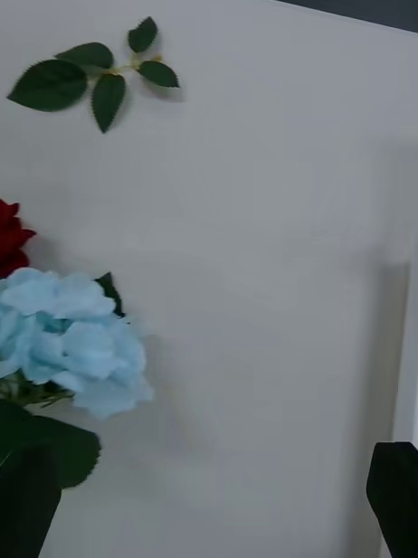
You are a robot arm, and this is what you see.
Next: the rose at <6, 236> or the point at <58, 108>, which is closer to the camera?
rose at <6, 236>
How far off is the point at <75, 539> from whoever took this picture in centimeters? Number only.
27.6
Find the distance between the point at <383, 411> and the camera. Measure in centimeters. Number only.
30.1
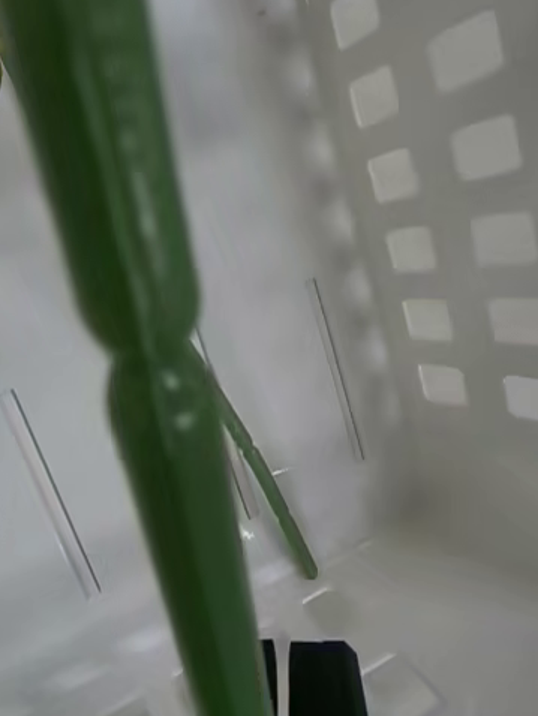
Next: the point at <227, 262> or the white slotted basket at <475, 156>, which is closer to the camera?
white slotted basket at <475, 156>
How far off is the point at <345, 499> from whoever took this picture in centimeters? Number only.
23.1
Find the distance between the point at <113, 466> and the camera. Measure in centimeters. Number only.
19.1
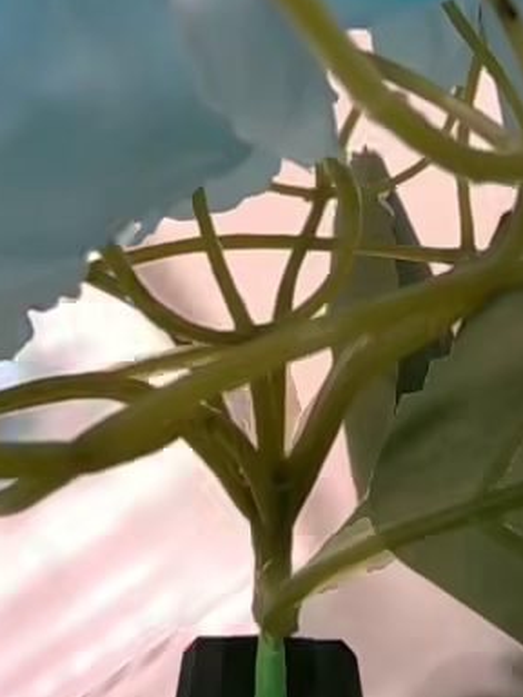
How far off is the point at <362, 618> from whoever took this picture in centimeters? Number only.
35.3
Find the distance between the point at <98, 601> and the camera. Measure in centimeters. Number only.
37.0
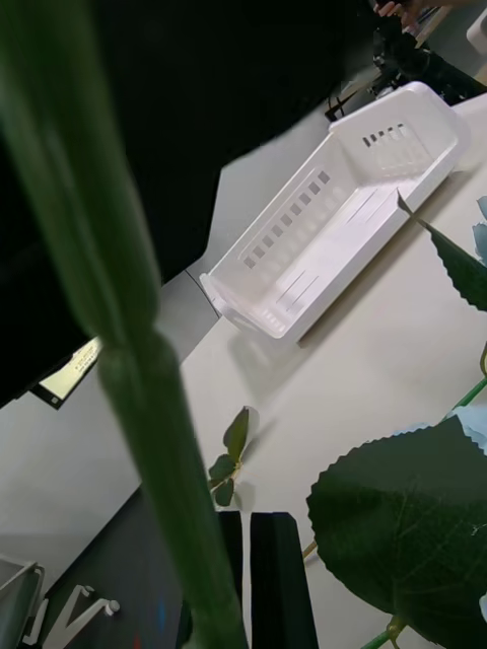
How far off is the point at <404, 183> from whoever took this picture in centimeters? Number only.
59.6
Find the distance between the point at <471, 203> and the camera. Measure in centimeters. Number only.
43.9
